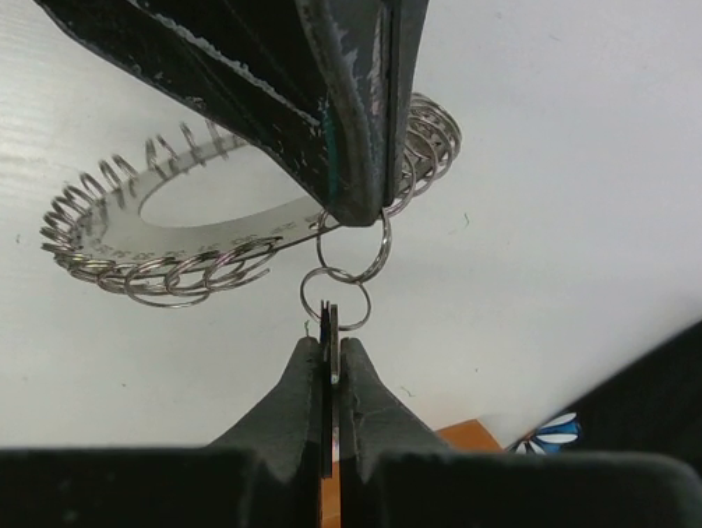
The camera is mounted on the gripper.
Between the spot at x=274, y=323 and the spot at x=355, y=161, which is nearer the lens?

the spot at x=355, y=161

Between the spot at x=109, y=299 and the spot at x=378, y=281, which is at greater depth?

the spot at x=378, y=281

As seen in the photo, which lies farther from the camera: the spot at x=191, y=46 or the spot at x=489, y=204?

the spot at x=489, y=204

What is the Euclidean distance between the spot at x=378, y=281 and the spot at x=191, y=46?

~268 millimetres

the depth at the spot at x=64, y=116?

~266 millimetres

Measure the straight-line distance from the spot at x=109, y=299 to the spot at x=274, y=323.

~99 millimetres

